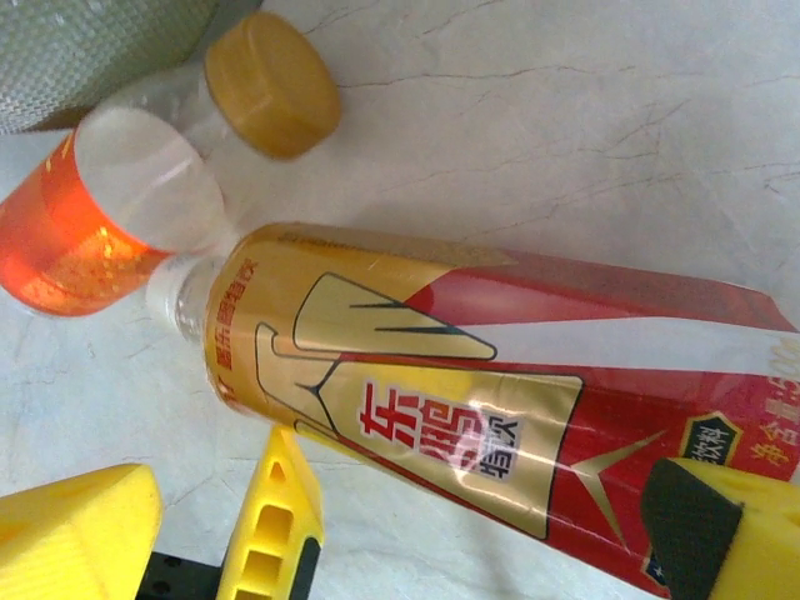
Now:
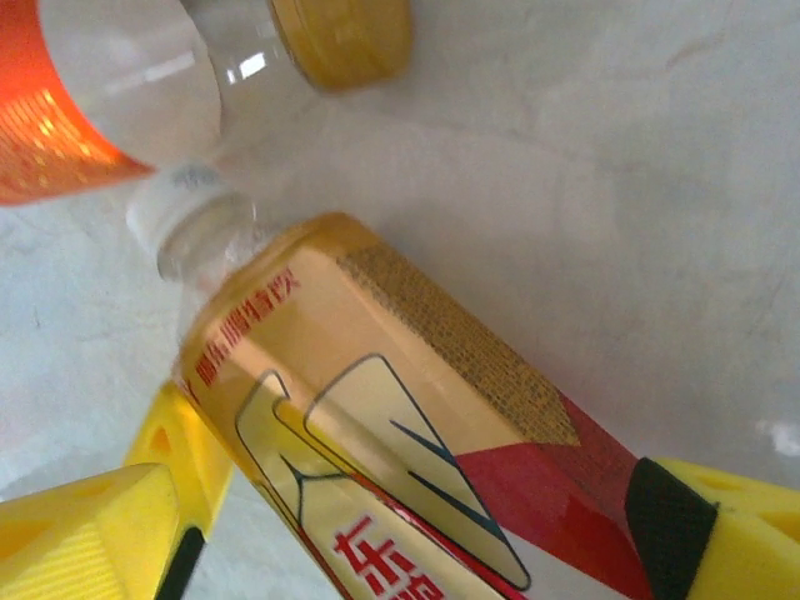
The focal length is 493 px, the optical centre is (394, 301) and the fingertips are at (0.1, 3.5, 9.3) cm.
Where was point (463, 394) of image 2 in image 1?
[396, 265]
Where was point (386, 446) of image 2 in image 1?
[354, 323]
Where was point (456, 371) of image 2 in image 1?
[387, 255]
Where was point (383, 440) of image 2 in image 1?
[349, 321]
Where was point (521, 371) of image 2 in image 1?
[456, 246]
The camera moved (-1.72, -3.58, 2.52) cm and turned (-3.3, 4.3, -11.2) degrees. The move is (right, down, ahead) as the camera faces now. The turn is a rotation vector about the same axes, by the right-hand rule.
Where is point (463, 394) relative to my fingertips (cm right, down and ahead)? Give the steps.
In image 1: (396, 265)
Lens distortion: small
With the camera's turn undone = (396, 265) rotated by (3.3, -4.3, 11.2) degrees = (369, 234)
Disparity in y = 234 - 394 = -160 px
Pixels from centre = 234 - 301 = -67 px
Depth = (focal length * move down - pixels from centre * move ahead) / disparity = (493 * (-3.58) - (-67) * 2.52) / (-160) = (-1764.94 - (-168.84)) / (-160) = -1596.1 / (-160) = 10.0 cm
Right of the camera = (x - centre x) * depth / focal length = (463 - 394) * 10.0 / 493 = 1.4 cm
Down from the camera = (y - centre y) * depth / focal length = (394 - 301) * 10.0 / 493 = 1.9 cm
From the fingertips = (right, down, depth) - fingertips = (1.4, 1.9, 10.0) - (0.1, 3.5, 9.3) = (1.3, -1.6, 0.7) cm
Between the fingers? maybe
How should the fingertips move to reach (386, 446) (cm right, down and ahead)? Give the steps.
In image 1: (354, 323)
Lens distortion: small
With the camera's turn undone = (354, 323) rotated by (3.3, -4.3, 11.2) degrees = (316, 283)
Disparity in y = 283 - 446 = -163 px
Pixels from centre = 283 - 301 = -18 px
Depth = (focal length * move down - pixels from centre * move ahead) / disparity = (493 * (-3.58) - (-18) * 2.52) / (-163) = (-1764.94 - (-45.36)) / (-163) = -1719.58 / (-163) = 10.5 cm
Right of the camera = (x - centre x) * depth / focal length = (386 - 394) * 10.5 / 493 = -0.2 cm
Down from the camera = (y - centre y) * depth / focal length = (446 - 301) * 10.5 / 493 = 3.1 cm
From the fingertips = (right, down, depth) - fingertips = (-0.2, 3.1, 10.5) - (0.1, 3.5, 9.3) = (-0.3, -0.4, 1.2) cm
Between the fingers? maybe
